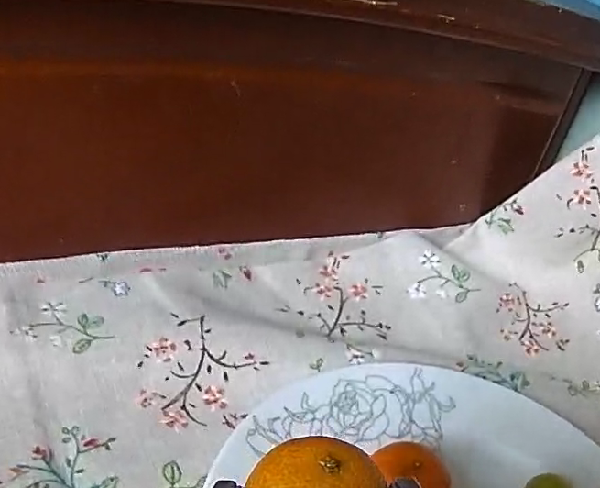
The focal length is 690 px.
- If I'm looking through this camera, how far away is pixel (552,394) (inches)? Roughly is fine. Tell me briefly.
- Depth: 12 inches.
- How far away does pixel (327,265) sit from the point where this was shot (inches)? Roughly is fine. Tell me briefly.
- Its depth is about 14 inches.
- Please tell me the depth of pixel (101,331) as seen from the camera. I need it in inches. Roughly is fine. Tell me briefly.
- Depth: 11 inches.
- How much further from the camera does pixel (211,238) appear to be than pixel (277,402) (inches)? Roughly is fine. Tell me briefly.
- Roughly 3 inches.
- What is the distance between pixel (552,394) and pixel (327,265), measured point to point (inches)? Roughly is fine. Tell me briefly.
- About 5 inches apart.
